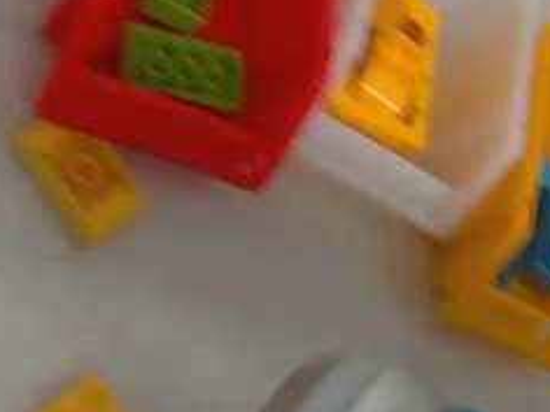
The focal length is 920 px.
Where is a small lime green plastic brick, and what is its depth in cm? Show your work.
Location: (194, 68)
Endpoints: (124, 50), (243, 83)
Size in pixels = sqrt((243 - 124)^2 + (83 - 50)^2) = 123 px
Physical size ≈ 6.4 cm
Distance from the camera = focal length * physical size / size in pixels = 920 * 6.4 / 123 = 47.9 cm
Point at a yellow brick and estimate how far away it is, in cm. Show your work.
Location: (85, 182)
Endpoints: (42, 121), (119, 229)
Size in pixels = sqrt((119 - 42)^2 + (229 - 121)^2) = 133 px
Physical size ≈ 6.0 cm
Distance from the camera = focal length * physical size / size in pixels = 920 * 6.0 / 133 = 41.5 cm
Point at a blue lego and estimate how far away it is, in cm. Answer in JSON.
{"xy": [546, 264], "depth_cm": 55.4}
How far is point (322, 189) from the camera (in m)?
0.510
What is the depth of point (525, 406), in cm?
54.8
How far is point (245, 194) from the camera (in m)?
0.482
